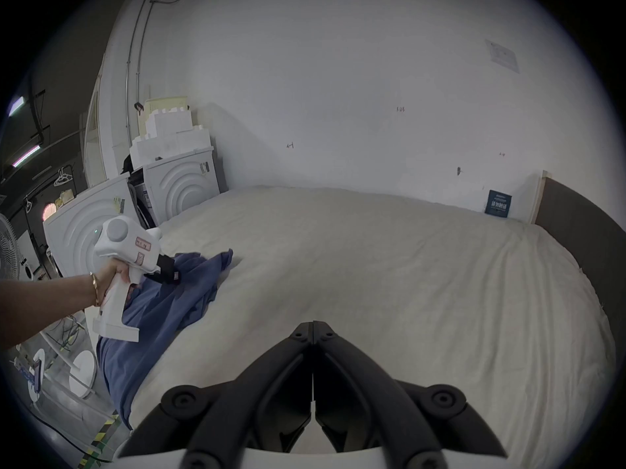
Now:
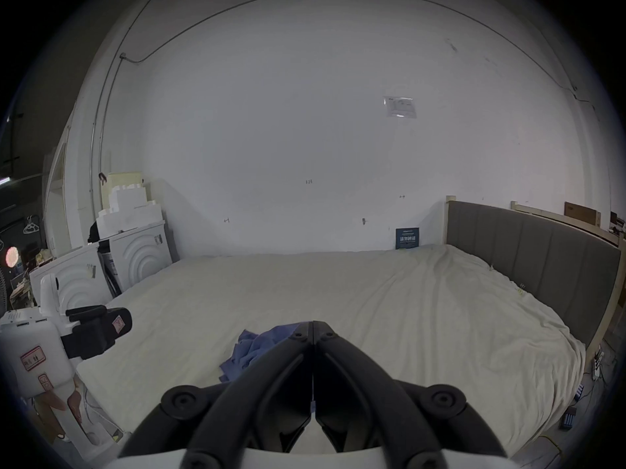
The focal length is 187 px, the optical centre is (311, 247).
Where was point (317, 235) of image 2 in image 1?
[402, 176]
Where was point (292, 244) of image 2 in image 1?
[370, 181]
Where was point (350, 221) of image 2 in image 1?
[443, 167]
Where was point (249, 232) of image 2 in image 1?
[318, 161]
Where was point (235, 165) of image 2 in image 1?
[305, 82]
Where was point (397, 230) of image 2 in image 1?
[491, 192]
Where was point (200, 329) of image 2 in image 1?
[253, 283]
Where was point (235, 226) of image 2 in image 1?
[300, 153]
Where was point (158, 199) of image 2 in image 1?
[207, 124]
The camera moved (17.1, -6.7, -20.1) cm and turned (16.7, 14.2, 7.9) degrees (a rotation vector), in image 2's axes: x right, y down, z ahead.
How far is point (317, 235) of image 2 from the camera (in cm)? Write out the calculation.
Match in image 1: (402, 176)
Lens distortion: too large to triangulate
Depth by eye ≈ 125.8 cm
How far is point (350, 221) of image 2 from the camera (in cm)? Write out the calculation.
Match in image 1: (443, 167)
Lens distortion: too large to triangulate
Depth by eye ≈ 121.0 cm
